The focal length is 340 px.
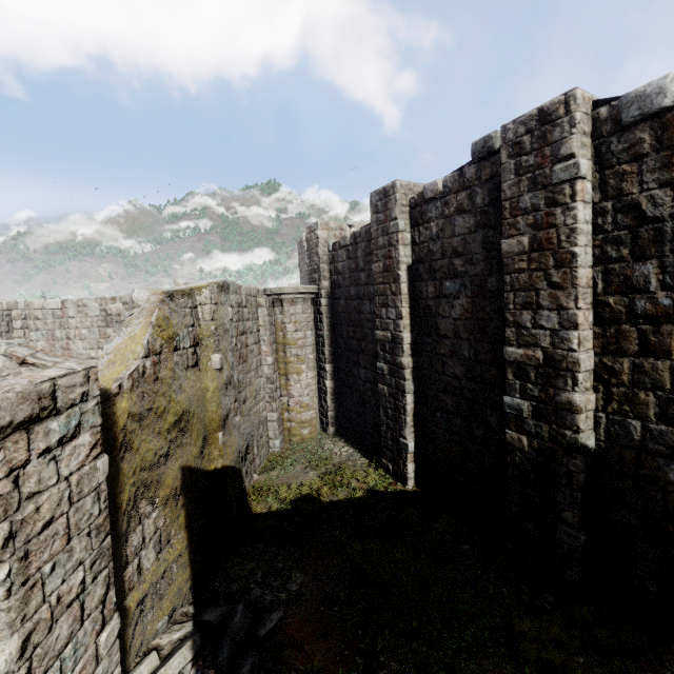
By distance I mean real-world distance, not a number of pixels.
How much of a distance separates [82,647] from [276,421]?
8.94 meters

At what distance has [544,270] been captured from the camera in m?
5.68

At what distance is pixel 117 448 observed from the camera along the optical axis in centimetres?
470

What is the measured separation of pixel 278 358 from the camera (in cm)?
1340

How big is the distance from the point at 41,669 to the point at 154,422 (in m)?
2.90

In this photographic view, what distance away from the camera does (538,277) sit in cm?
578

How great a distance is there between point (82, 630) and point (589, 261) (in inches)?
331

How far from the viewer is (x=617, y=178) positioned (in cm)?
503

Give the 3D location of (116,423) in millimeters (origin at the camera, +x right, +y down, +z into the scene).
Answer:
(-3071, 1210, 4691)

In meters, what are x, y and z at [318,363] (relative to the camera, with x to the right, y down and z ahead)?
(-0.78, 1.13, 14.20)

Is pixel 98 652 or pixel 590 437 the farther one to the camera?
pixel 590 437

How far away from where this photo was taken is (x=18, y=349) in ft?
12.7

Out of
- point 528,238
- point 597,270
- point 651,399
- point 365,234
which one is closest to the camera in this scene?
point 651,399

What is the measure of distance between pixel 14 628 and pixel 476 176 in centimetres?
934

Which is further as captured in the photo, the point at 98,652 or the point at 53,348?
the point at 53,348

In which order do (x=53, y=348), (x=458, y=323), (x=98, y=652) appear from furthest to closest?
(x=53, y=348) → (x=458, y=323) → (x=98, y=652)

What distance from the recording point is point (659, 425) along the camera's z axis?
4.86 m

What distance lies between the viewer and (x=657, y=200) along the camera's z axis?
4.66m

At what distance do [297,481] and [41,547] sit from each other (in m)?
7.85

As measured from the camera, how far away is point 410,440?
9.35 meters

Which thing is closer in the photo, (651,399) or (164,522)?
(651,399)

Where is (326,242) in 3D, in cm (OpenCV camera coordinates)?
(-40, -375, 1339)

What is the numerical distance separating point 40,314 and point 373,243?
43.5 feet
